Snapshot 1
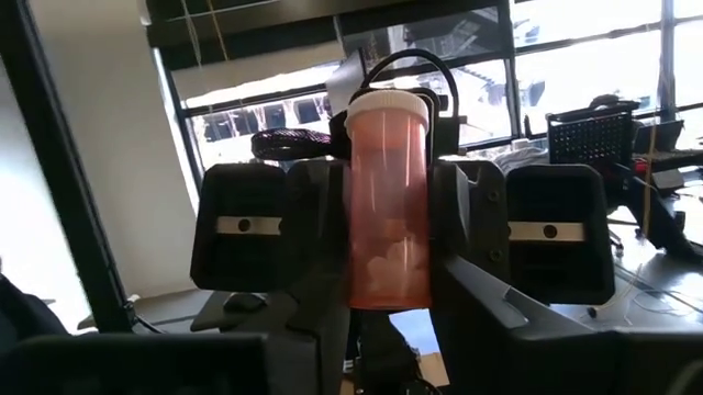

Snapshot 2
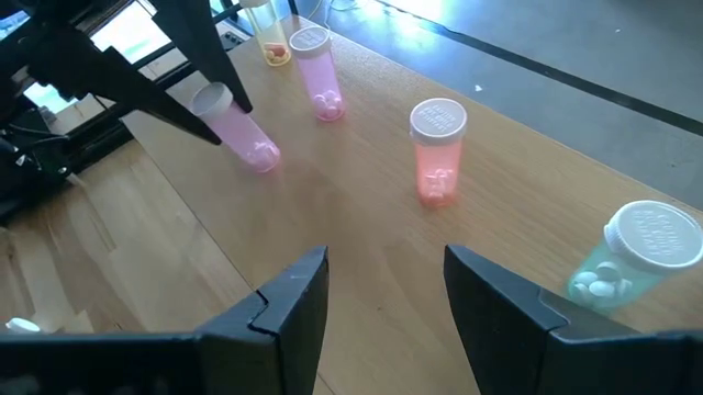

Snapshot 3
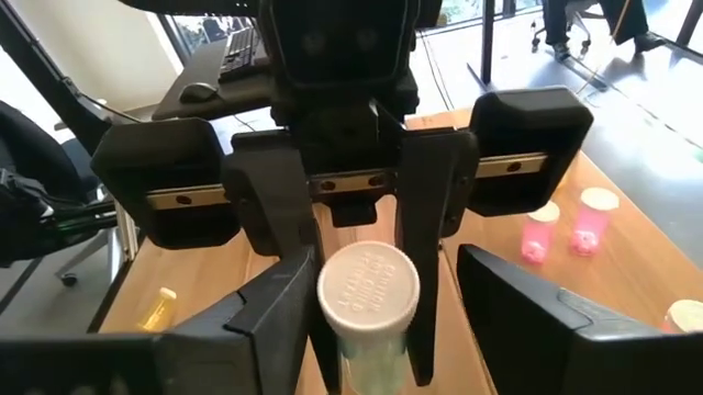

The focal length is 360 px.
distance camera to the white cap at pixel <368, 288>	9.0 centimetres
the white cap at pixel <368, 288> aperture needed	2.5 centimetres
